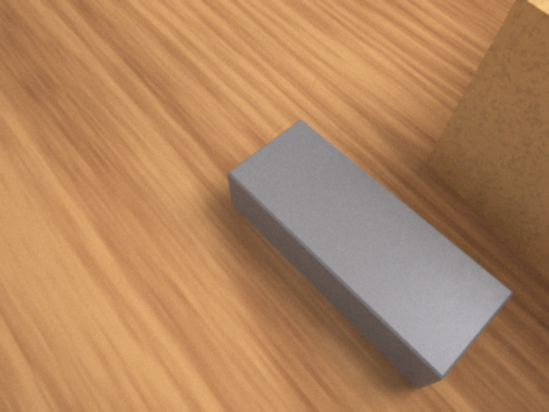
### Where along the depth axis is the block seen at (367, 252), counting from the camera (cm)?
It's roughly 21.3 centimetres from the lens.

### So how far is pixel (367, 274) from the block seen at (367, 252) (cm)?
I'd say 1.1 centimetres.

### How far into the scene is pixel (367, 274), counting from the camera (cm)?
Close to 20.7 centimetres.

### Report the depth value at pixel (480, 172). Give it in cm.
I'd estimate 24.8 centimetres.

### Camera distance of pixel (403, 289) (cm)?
Pixel (403, 289) sits about 20.4 centimetres away.

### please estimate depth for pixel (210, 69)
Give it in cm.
Close to 32.1 centimetres.

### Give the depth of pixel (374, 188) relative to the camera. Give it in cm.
Somewhere near 23.1 centimetres.

